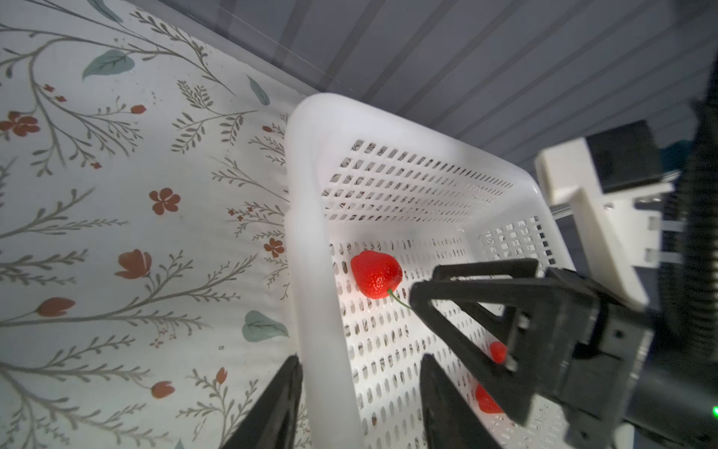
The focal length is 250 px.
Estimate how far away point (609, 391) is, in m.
0.110
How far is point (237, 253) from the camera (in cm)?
17.6
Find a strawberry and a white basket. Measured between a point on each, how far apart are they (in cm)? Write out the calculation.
Strawberry: pixel (375, 267), depth ≈ 20.8 cm
White basket: pixel (392, 189), depth ≈ 20.9 cm
Gap across the image ≈ 6.2 cm
Depth gap = 20.9 − 20.8 = 0.1 cm
Straight-line distance = √(gap across the image² + depth gap²) = √(6.2² + 0.1²) = 6.2 cm
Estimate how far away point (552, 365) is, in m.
0.113
